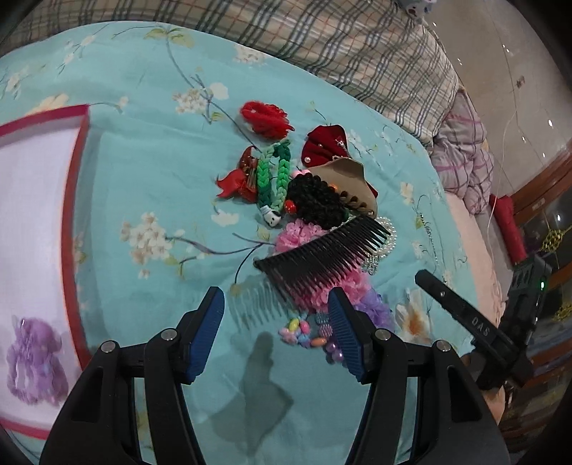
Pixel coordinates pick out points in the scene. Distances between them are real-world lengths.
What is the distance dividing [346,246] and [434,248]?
0.281 m

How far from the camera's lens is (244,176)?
0.724ft

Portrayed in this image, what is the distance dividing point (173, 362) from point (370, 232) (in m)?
0.190

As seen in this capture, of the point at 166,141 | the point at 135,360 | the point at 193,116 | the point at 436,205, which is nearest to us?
the point at 135,360

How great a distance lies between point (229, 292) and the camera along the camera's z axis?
0.590 feet

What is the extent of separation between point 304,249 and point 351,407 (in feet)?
0.523

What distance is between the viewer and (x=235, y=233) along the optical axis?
0.675 feet

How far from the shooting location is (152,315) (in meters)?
0.140

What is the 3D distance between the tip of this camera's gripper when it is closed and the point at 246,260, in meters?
0.074

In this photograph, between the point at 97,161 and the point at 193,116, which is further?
the point at 193,116

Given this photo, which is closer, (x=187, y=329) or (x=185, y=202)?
(x=187, y=329)

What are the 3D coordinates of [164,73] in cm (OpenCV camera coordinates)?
(-14.1, -20.4, 19.9)

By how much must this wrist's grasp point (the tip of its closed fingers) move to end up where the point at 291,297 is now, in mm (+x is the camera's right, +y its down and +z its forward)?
(15, 23, 66)

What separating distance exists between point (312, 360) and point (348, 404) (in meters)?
0.061

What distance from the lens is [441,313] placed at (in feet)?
0.900

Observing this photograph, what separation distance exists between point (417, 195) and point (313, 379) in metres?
0.392

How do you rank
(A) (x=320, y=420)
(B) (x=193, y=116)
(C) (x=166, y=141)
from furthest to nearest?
(B) (x=193, y=116) → (C) (x=166, y=141) → (A) (x=320, y=420)

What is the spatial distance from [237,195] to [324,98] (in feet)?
0.866

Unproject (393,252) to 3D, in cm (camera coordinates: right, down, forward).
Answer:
(15.9, 2.4, 26.8)

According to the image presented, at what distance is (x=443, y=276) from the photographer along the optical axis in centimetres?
32.6

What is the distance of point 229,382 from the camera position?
0.143 metres

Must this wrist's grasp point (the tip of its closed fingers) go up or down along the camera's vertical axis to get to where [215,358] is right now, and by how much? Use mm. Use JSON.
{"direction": "down", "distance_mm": 62}

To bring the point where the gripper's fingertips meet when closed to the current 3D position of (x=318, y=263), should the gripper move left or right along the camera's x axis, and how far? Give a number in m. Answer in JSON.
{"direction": "right", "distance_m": 0.034}

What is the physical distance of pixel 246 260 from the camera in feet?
0.653

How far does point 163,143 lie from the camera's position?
196mm

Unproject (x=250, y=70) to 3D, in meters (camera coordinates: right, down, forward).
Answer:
(-0.038, -0.251, 0.269)

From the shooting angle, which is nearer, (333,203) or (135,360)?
(135,360)
